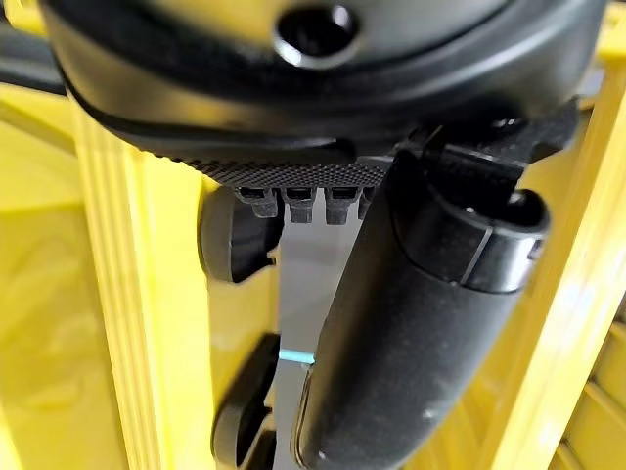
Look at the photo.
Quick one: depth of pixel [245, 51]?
Roughly 1.7 inches from the viewpoint.

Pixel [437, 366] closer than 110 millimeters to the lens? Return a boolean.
true

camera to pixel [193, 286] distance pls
Estimated at 14.7 inches.

